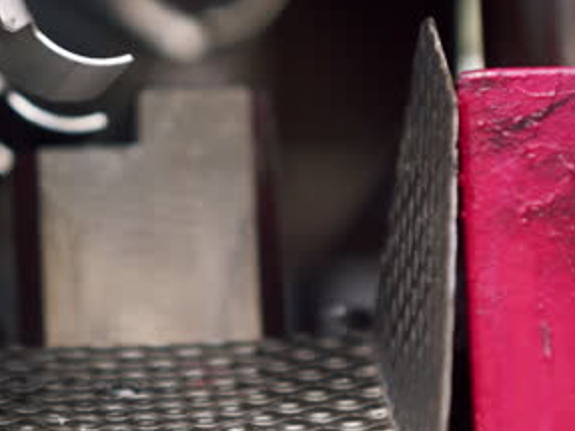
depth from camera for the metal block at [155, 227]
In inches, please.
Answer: ~25.2 in
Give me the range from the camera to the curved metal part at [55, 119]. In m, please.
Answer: ~0.713 m
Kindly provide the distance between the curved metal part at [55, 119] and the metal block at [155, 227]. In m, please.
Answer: ~0.101 m
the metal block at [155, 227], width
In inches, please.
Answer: ~4.2 in
